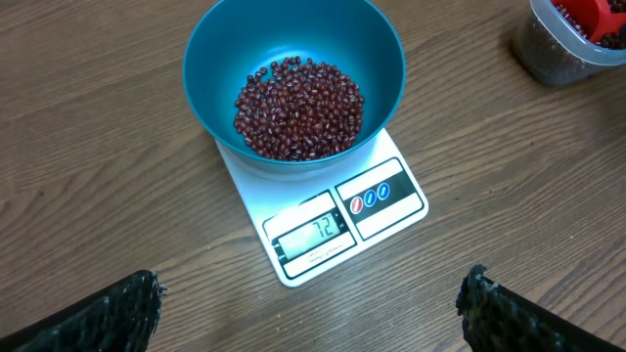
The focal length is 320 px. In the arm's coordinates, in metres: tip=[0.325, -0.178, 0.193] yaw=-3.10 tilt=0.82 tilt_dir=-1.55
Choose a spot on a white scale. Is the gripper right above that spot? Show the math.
White scale: at (325, 215)
Spot straight below the gripper: (305, 293)
Gap right in the picture ≈ 0.017 m
Gap up in the picture ≈ 0.066 m
Picture right, in the arm's axes = (cos(yaw), sin(yaw)) = (cos(-3.10), sin(-3.10)) = (-0.999, -0.042)
Picture up, in the arm's axes = (-sin(yaw), cos(yaw)) = (0.042, -0.999)
Move = gap right × picture right + gap up × picture up = 0.017 × (-0.999, -0.042) + 0.066 × (0.042, -0.999) = (-0.014, -0.067) m
New position = tip + move = (0.325, -0.178) + (-0.014, -0.067) = (0.311, -0.245) m
Distance to move = √((-0.014)² + (-0.067)²) = 0.068 m
Lined up (within 0.02 m)? 0.068 ≥ 0.02, so no
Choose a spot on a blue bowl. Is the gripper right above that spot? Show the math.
Blue bowl: at (250, 32)
Spot straight below the gripper: (305, 293)
Gap right in the picture ≈ -0.055 m
Gap up in the picture ≈ 0.223 m
Picture right, in the arm's axes = (cos(yaw), sin(yaw)) = (cos(-3.10), sin(-3.10)) = (-0.999, -0.042)
Picture up, in the arm's axes = (-sin(yaw), cos(yaw)) = (0.042, -0.999)
Move = gap right × picture right + gap up × picture up = -0.055 × (-0.999, -0.042) + 0.223 × (0.042, -0.999) = (0.064, -0.220) m
New position = tip + move = (0.325, -0.178) + (0.064, -0.220) = (0.389, -0.398) m
Distance to move = √(0.064² + (-0.220)²) = 0.229 m
Lined up (within 0.02 m)? 0.229 ≥ 0.02, so no
